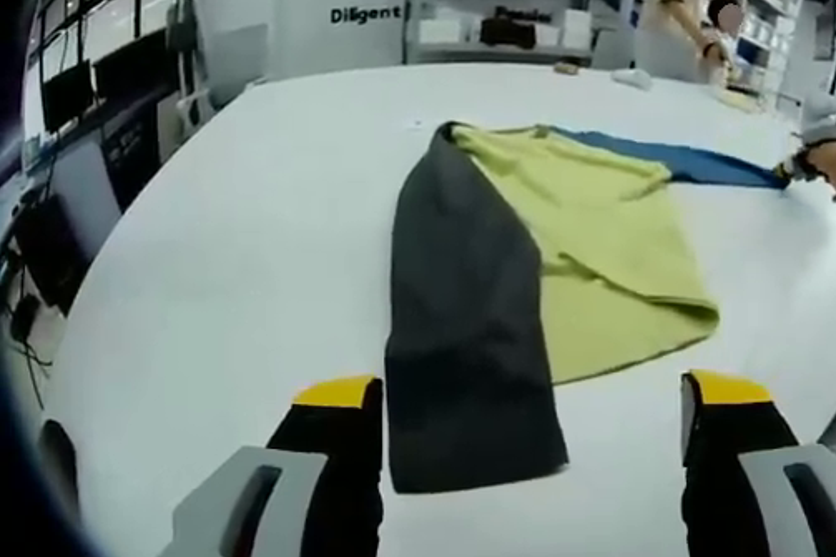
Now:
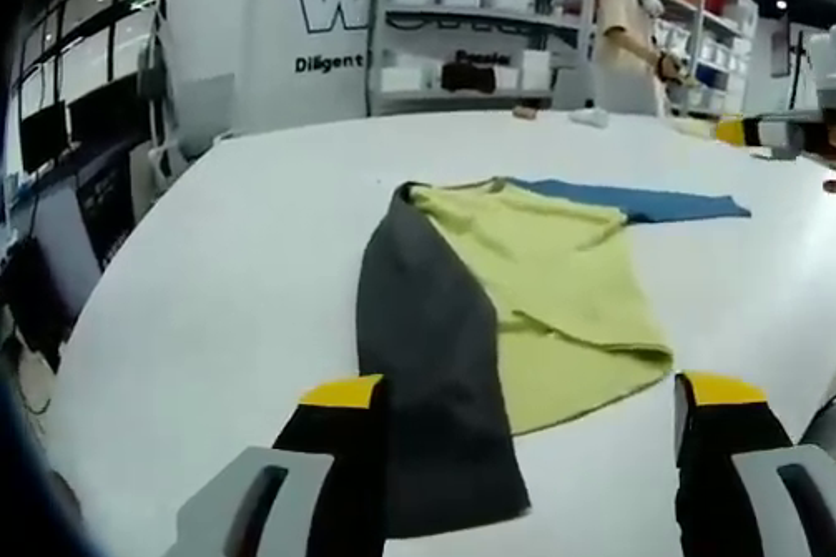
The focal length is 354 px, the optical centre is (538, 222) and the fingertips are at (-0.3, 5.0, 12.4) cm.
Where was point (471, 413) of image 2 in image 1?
[511, 357]
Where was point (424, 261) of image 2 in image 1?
[466, 199]
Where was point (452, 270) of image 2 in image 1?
[496, 209]
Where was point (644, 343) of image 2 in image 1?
[688, 298]
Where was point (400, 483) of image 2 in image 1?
[430, 432]
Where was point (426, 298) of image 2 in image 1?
[467, 236]
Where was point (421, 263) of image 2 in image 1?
[462, 200]
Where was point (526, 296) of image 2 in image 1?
[570, 241]
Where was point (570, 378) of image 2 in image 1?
[614, 327]
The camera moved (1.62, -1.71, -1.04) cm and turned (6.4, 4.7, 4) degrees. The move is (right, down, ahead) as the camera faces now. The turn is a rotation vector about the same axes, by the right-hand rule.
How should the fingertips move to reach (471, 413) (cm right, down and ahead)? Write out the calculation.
Same point in image 1: (511, 357)
Lens distortion: too large to triangulate
Depth: about 19.0 cm
Right of the camera: about -4.1 cm
Down from the camera: about 11.6 cm
Offset = (right, down, depth) - fingertips = (-4.1, 11.6, 19.0) - (-0.3, 5.0, 12.4) = (-3.8, 6.6, 6.6) cm
Would the fingertips close on that exact spot? no
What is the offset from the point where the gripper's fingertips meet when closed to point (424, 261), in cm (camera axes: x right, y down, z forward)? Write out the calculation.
Same point in image 1: (466, 199)
Lens distortion: too large to triangulate
Depth: about 31.5 cm
Right of the camera: about -10.5 cm
Down from the camera: about 3.7 cm
Offset = (right, down, depth) - fingertips = (-10.5, 3.7, 31.5) - (-0.3, 5.0, 12.4) = (-10.2, -1.3, 19.1) cm
Would the fingertips close on that exact spot? no
